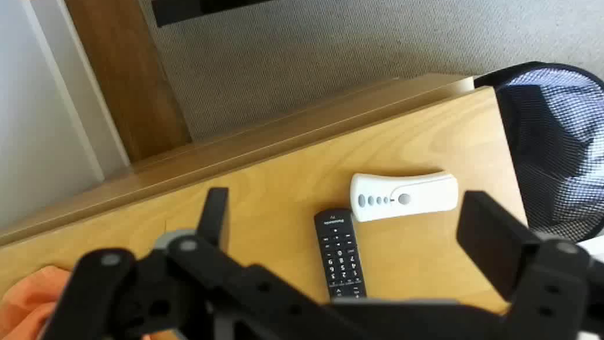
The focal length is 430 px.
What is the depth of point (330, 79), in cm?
130.1
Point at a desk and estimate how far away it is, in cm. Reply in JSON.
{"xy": [271, 218], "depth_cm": 58.6}
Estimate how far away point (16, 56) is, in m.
1.045
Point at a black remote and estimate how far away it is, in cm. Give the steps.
Pixel: (340, 256)
Edge pixels: (321, 257), (358, 251)
Span in pixels = √((358 - 321)² + (257 - 251)²) = 37 px
Physical span ≈ 4.8 cm
Distance from the camera = focal length · physical span / span in pixels = 430 · 4.8 / 37 = 55.8 cm
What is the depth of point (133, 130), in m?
1.395
